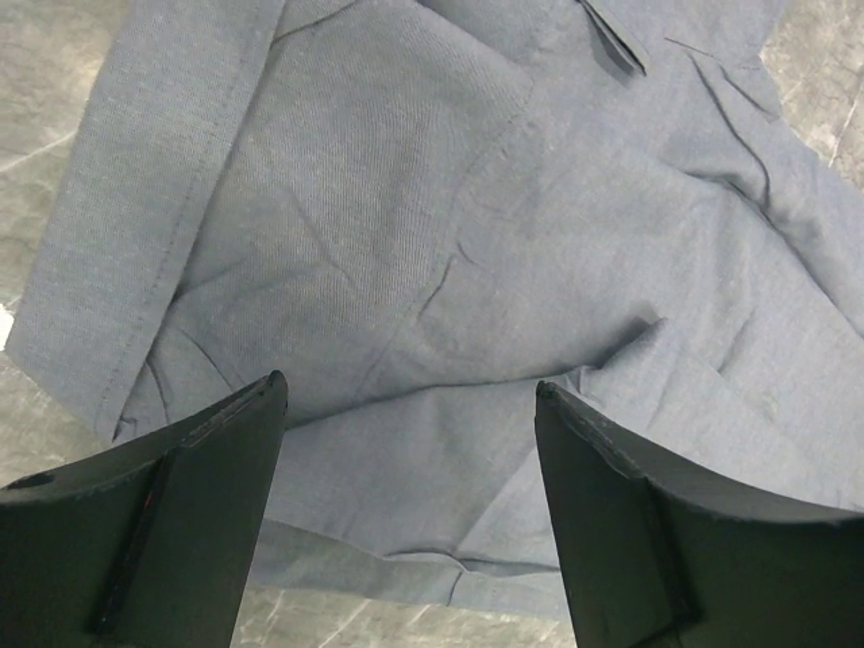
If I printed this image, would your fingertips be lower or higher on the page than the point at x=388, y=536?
Higher.
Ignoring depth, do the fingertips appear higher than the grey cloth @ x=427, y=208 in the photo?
No.
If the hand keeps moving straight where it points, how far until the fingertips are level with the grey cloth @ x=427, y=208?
0.098 metres forward.
